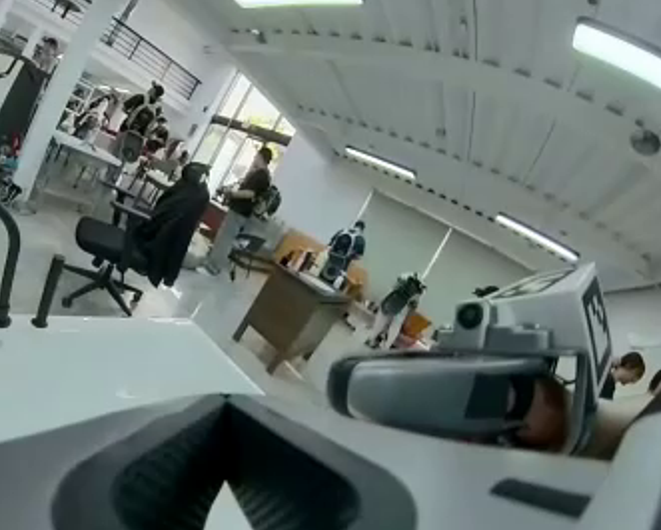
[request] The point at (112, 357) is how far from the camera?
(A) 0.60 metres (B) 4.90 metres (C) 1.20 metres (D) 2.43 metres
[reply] A
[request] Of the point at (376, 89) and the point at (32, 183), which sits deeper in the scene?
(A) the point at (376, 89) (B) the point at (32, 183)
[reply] A
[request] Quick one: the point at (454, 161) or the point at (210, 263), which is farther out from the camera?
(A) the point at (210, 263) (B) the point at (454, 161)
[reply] B
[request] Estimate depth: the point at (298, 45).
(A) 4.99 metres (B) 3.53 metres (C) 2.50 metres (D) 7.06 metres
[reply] C
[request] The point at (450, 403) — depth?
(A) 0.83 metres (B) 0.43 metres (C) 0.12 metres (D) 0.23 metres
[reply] C
